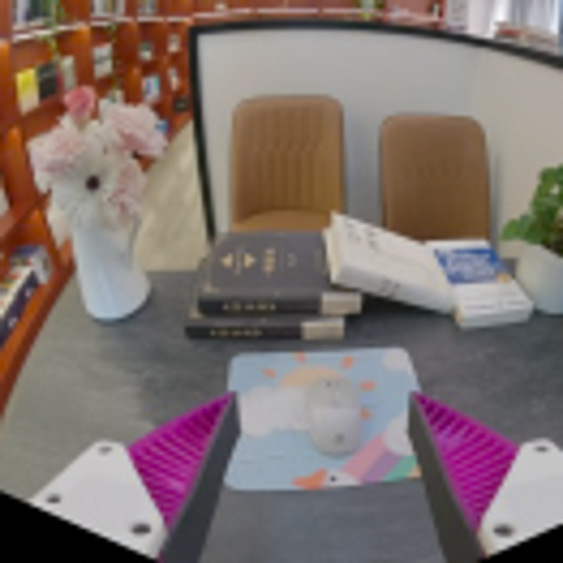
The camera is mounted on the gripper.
Operator: how far away is the point at column 118, row 2 from the point at column 294, row 53
(in millimetres) Answer in a sentence.
Robot: My estimate is 2058 mm.
Operator: For this image, determine the depth of the point at column 500, row 70. (in millimetres) Answer in a sentence.
Robot: That's 1006 mm.
Operator: How far is the point at column 135, row 195 from me, looking through this camera? (in millimetres) Tell me briefly.
Robot: Roughly 465 mm from the viewpoint.
Operator: I want to know how far the point at column 53, row 135 is from the camera. (in millimetres) Tell me briefly.
Robot: 389 mm from the camera.
Operator: Determine whether the point at column 100, row 221 or the point at column 118, row 2 is closer to the camera. Tell me briefly.
Robot: Looks like the point at column 100, row 221.
Operator: which of the point at column 294, row 53 and the point at column 264, row 401 does the camera see from farther away
Answer in a sentence.
Robot: The point at column 294, row 53 is further away.
